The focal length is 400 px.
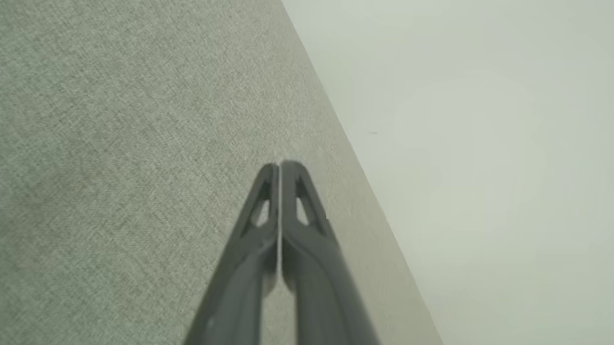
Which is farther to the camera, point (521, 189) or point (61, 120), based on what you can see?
point (521, 189)

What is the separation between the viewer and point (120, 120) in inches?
7.23

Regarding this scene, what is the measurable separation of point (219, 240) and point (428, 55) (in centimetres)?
49.2

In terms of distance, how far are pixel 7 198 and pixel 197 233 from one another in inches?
3.76

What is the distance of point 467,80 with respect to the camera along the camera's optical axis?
2.029 feet

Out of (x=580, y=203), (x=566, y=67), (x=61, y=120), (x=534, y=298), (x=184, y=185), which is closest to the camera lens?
(x=61, y=120)

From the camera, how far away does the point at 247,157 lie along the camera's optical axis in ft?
0.91

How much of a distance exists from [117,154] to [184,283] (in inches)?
2.82

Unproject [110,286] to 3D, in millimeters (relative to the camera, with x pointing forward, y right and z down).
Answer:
(160, -81, 47)

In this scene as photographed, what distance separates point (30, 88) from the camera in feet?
0.49

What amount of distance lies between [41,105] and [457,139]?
0.63m

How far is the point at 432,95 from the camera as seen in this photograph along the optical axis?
0.64 metres

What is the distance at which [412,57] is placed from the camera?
609 mm

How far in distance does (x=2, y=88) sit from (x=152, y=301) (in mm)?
107

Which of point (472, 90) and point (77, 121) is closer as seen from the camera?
point (77, 121)

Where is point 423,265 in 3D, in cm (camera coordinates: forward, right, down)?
(82.3, 23.2, 18.7)

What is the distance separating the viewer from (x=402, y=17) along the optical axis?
0.58 m

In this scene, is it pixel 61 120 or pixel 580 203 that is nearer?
pixel 61 120

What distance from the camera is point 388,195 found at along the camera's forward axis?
0.74m

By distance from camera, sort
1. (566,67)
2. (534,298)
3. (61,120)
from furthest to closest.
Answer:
(534,298) > (566,67) > (61,120)

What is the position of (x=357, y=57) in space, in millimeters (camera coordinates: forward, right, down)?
(617, 77, -177)

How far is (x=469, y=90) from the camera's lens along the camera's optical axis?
626mm

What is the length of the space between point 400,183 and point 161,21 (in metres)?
0.57
